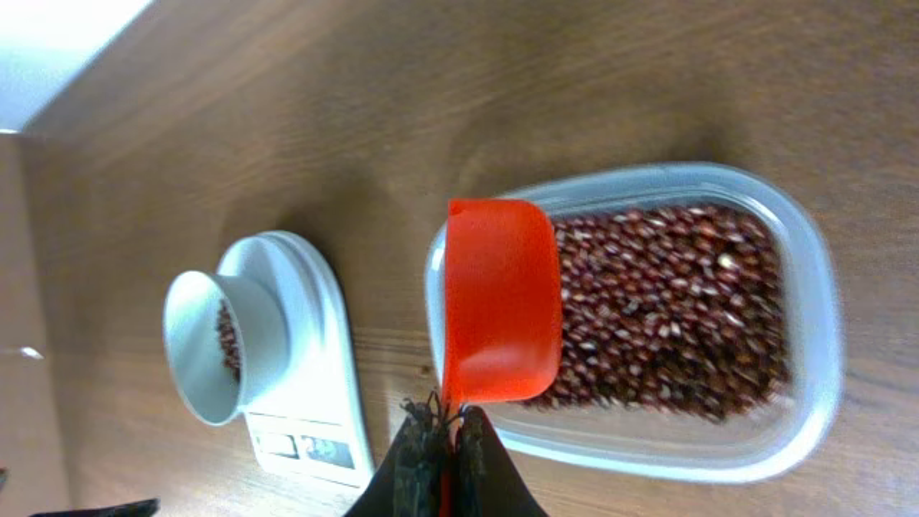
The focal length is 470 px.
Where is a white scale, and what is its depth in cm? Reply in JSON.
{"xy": [305, 421], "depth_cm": 39.4}
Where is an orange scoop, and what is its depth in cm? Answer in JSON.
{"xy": [503, 359], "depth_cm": 10.2}
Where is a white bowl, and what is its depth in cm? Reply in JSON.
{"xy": [218, 397], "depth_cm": 38.5}
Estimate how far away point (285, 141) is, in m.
0.415
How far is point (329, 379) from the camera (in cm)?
36.8
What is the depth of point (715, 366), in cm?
19.5
